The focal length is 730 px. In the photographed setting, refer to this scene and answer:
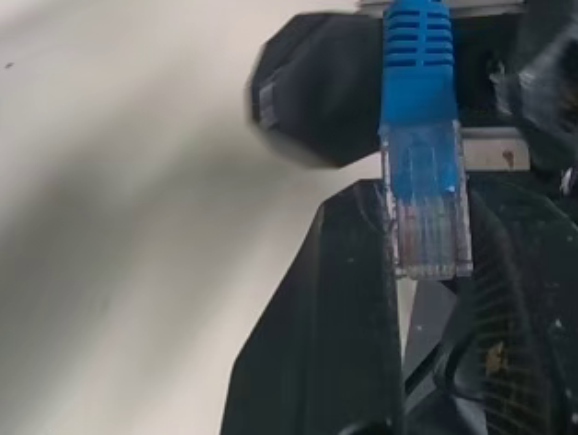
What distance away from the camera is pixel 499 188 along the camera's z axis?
3.55 inches

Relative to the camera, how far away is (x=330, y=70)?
12.6 cm

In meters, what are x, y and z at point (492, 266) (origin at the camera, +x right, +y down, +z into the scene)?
(0.023, 0.005, 0.080)

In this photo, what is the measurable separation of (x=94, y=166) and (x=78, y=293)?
54mm

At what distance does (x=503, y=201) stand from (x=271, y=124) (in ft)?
0.161

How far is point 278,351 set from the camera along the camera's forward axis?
0.069 m

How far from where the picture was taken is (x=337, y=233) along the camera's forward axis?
0.081 meters

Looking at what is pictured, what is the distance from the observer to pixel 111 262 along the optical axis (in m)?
0.250

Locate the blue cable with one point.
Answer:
[424, 174]

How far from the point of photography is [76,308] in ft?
0.755

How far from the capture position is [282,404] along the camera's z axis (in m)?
0.065

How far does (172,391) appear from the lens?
0.240 m

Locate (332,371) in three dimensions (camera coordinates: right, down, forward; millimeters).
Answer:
(4, 13, 65)

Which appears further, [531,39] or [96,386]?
[96,386]

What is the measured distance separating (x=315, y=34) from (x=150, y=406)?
0.466 ft

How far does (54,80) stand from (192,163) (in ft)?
0.210
